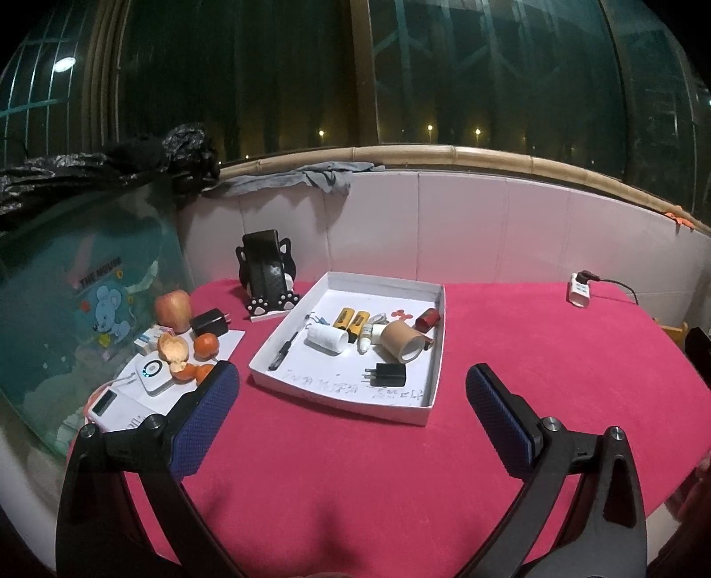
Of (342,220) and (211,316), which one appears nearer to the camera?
(211,316)

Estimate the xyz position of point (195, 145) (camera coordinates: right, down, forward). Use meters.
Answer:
(-0.324, -0.304, 0.441)

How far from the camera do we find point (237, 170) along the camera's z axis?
1.784ft

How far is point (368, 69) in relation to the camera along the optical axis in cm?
48.7

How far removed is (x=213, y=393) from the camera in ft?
0.27

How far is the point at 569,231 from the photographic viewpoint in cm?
51.5

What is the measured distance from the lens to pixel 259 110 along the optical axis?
567 mm

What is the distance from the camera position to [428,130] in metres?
0.62

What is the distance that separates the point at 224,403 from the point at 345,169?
0.52 m

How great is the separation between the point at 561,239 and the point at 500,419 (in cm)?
67.7

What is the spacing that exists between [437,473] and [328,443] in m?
0.13

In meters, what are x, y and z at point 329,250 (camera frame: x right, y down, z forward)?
(-0.048, -0.093, 0.601)

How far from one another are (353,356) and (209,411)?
351mm

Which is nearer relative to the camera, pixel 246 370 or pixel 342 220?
pixel 246 370

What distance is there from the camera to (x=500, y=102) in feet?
1.83

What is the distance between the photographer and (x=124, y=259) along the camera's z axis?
377 millimetres

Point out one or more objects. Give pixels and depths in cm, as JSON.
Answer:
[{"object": "cardboard tube", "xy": [402, 343], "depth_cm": 38.0}, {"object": "red felt table", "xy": [533, 356], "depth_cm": 37.6}]

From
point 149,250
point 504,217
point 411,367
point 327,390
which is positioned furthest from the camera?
point 504,217
